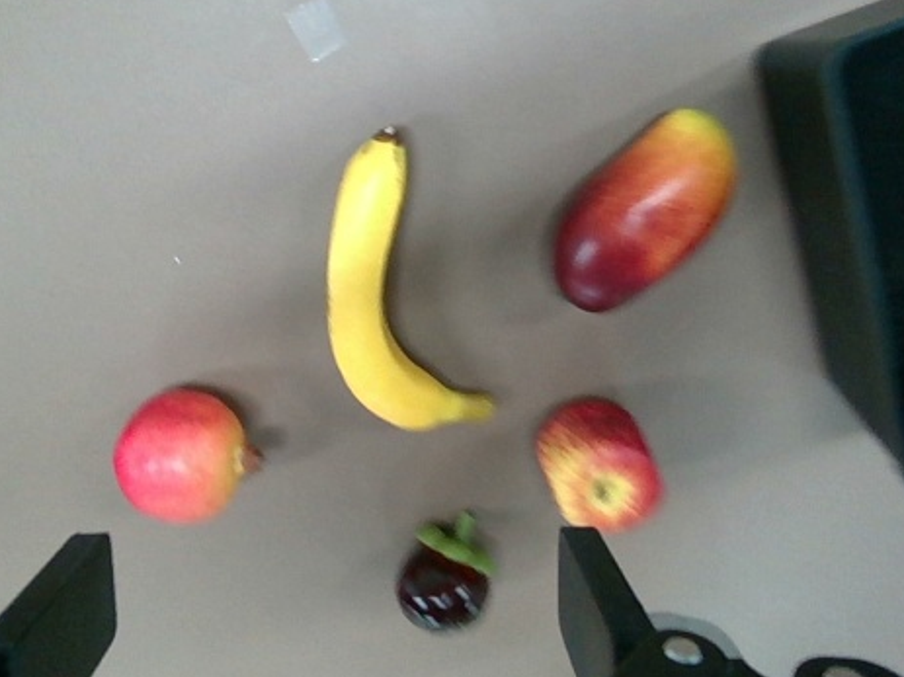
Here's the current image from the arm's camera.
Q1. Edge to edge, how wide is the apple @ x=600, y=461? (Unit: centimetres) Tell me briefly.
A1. The width across the apple @ x=600, y=461 works out to 6.1 cm.

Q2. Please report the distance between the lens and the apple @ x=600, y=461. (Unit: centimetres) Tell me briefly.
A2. The depth at the apple @ x=600, y=461 is 42.6 cm.

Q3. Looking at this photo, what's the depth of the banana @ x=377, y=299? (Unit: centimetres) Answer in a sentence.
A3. The distance between the lens and the banana @ x=377, y=299 is 43.9 cm.

